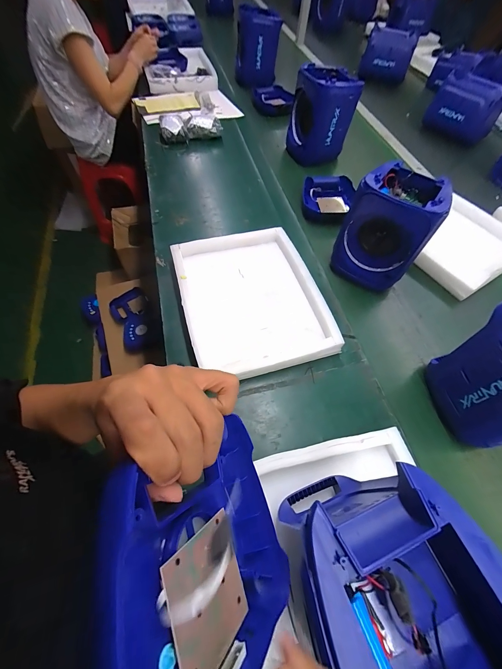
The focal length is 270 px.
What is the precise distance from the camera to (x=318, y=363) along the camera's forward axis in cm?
56.2

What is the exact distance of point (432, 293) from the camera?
70.9 cm

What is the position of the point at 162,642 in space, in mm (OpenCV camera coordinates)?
(-55, 193, 171)

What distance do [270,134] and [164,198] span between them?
0.619 metres

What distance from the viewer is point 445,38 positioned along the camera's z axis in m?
1.814

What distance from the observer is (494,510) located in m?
0.455

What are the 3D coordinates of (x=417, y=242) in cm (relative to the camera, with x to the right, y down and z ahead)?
(34.2, -18.9, 56.0)

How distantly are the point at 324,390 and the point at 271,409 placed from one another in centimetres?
11.5

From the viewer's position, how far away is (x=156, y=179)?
0.849 m

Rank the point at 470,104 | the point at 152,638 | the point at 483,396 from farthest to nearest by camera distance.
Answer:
the point at 470,104 → the point at 483,396 → the point at 152,638

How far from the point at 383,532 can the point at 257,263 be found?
0.553 meters

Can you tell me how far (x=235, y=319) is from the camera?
21.87 inches

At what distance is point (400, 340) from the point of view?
24.26 inches

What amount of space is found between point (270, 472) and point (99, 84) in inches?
61.62

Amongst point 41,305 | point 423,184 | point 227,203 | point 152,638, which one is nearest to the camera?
point 152,638

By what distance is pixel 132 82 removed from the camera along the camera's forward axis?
1124mm

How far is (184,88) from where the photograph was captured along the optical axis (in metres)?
1.155

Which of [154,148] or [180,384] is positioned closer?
[180,384]

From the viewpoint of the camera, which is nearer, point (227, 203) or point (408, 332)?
point (408, 332)

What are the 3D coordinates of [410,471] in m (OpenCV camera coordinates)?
(0.148, 0.127, 0.253)

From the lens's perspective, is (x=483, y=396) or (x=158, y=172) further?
(x=158, y=172)

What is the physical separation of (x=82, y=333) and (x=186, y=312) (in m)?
1.098

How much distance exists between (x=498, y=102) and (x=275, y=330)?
4.285ft
